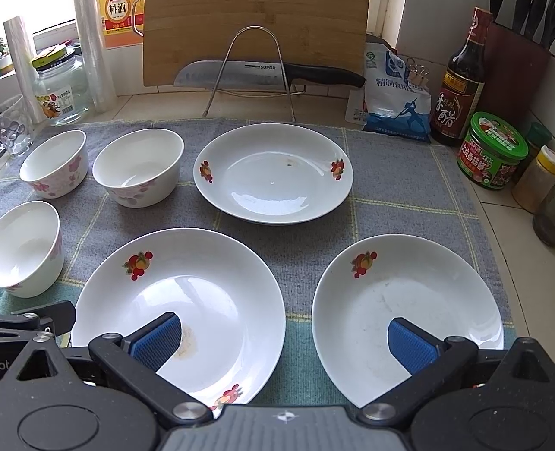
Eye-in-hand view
**Question:** What's the camera's distance to pixel (138, 55)?
**Answer:** The depth is 50.2 centimetres.

**Question:** What's the camera's distance to pixel (320, 173)?
**Answer:** The depth is 38.9 centimetres.

**Question:** What's the camera's distance to pixel (220, 341)?
**Answer:** The depth is 24.7 centimetres.

**Question:** What's the camera's distance to pixel (176, 110)?
**Answer:** The depth is 50.9 centimetres.

**Question:** What's the camera's distance to pixel (203, 170)?
**Answer:** The depth is 36.2 centimetres.

**Question:** What's the camera's distance to pixel (30, 127)?
**Answer:** The depth is 44.6 centimetres.

